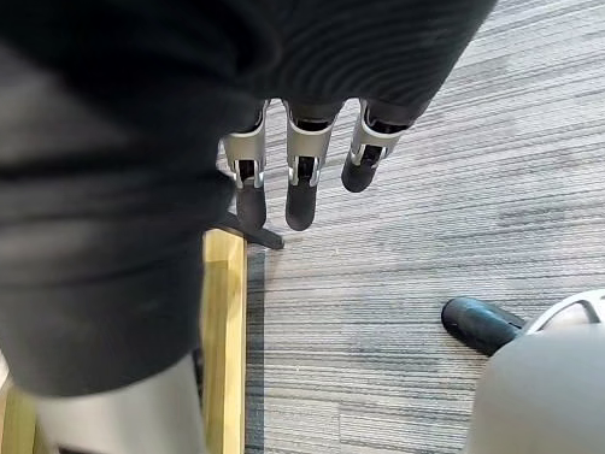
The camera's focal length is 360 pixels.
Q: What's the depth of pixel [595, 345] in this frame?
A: Around 140 mm.
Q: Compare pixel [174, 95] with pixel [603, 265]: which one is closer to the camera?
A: Pixel [174, 95].
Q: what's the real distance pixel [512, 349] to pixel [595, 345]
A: Around 38 mm.
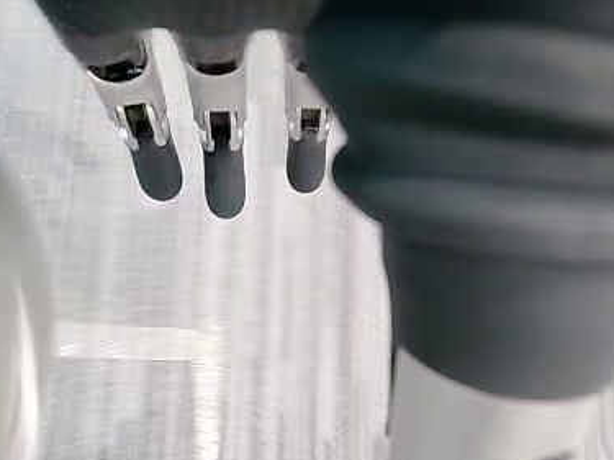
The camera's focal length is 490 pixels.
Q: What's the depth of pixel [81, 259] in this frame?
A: Around 532 mm.
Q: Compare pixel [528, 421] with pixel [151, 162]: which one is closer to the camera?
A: Pixel [528, 421].
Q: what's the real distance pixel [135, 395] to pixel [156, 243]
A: Around 185 mm.
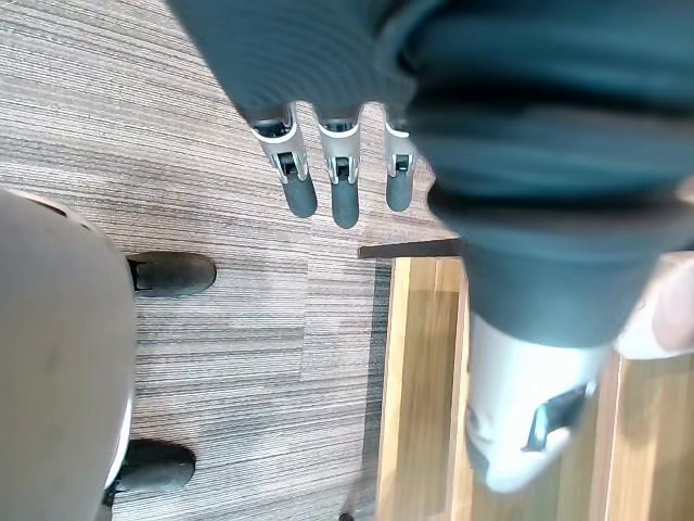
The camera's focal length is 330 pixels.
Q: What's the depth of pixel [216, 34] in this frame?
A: Around 61 mm.
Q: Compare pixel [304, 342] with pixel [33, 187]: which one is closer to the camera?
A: Pixel [33, 187].
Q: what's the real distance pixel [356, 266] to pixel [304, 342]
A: Around 174 mm.
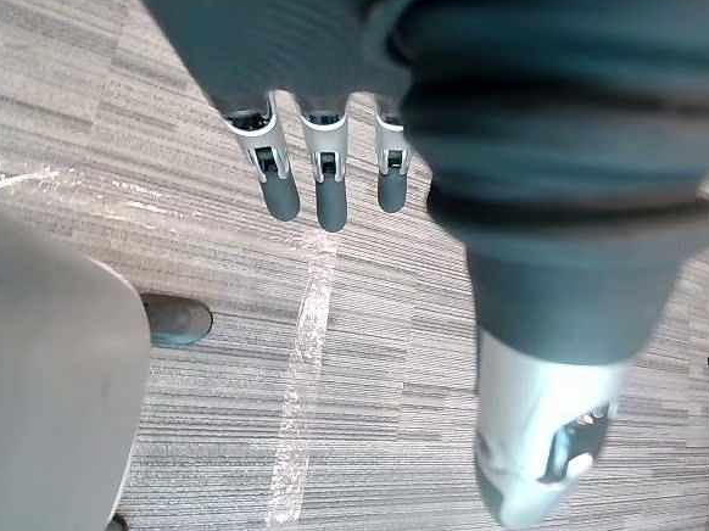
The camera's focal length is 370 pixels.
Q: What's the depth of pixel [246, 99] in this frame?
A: Around 92 mm.
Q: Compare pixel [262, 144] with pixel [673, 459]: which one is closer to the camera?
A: Pixel [262, 144].
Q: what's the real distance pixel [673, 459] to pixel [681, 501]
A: Around 139 mm.
